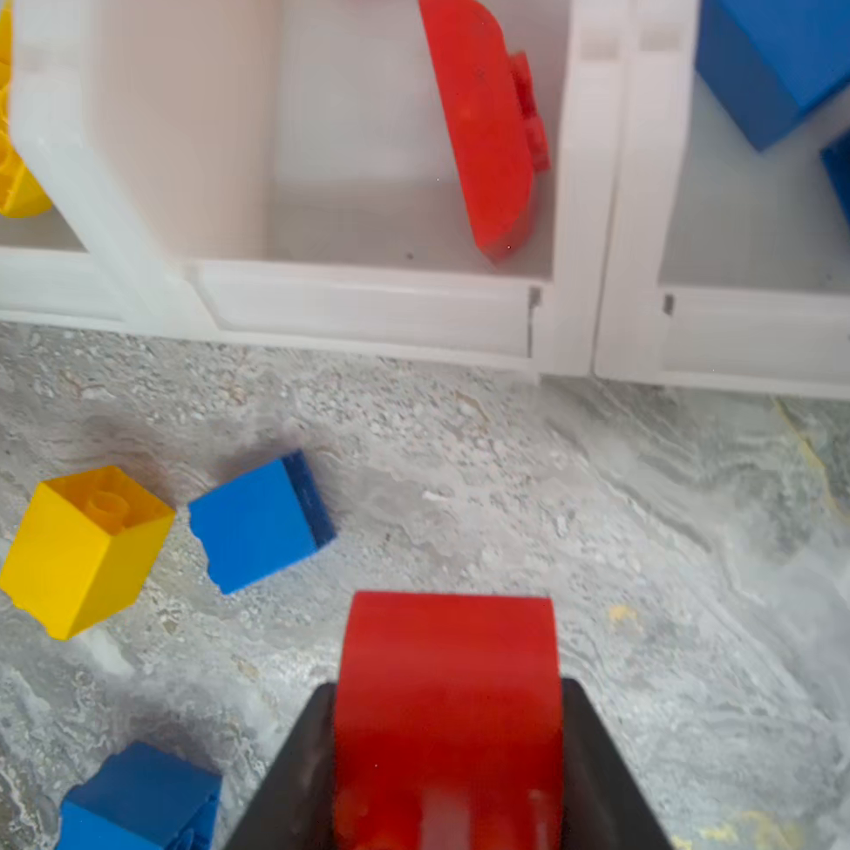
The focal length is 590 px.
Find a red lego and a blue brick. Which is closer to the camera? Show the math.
Red lego: pixel (451, 706), depth ≈ 8.1 cm
Blue brick: pixel (811, 2), depth ≈ 13.2 cm
Comparison: 8.1 < 13.2
Answer: red lego
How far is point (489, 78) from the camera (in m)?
0.151
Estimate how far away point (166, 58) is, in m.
0.145
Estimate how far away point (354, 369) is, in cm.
19.9
